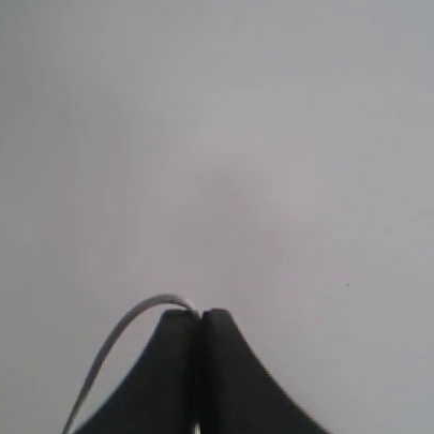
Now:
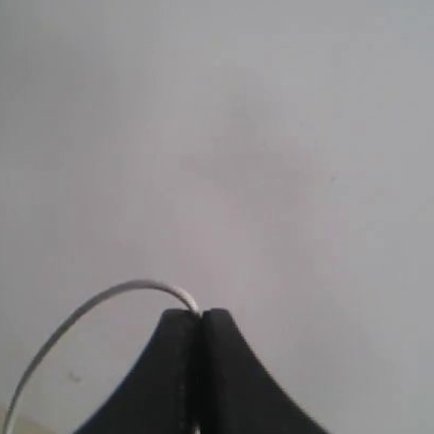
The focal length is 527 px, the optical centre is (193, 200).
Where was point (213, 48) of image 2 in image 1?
[241, 129]
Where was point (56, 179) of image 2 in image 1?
[48, 233]
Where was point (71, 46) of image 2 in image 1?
[93, 101]
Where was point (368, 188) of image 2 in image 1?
[381, 299]
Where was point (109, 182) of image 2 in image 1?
[105, 246]
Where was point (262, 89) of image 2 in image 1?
[284, 178]
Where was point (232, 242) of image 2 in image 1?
hidden
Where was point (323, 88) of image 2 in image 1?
[348, 189]
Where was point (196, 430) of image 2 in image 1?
on the gripper
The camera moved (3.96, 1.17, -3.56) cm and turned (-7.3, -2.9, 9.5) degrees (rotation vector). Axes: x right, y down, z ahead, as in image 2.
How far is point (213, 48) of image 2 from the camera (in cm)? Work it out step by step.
In image 1: (241, 129)
Lens distortion: small
Without the rotation = (241, 129) rotated by (7.3, 2.9, -9.5) degrees = (251, 49)
Disparity in x = 251 - 213 = 38 px
Pixels from centre = 251 - 193 = 58 px
Depth = (focal length * move right - pixels from centre * move ahead) / disparity = (527 * 3.96 - 58 * (-3.56)) / 38 = (2086.92 - (-206.48)) / 38 = 2293.4 / 38 = 60.4 cm
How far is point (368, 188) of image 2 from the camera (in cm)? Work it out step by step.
In image 1: (381, 299)
Lens distortion: small
Without the rotation = (381, 299) rotated by (7.3, 2.9, -9.5) degrees = (418, 198)
Disparity in x = 418 - 368 = 50 px
Pixels from centre = 418 - 193 = 225 px
Depth = (focal length * move right - pixels from centre * move ahead) / disparity = (527 * 3.96 - 225 * (-3.56)) / 50 = (2086.92 - (-801)) / 50 = 2887.92 / 50 = 57.8 cm
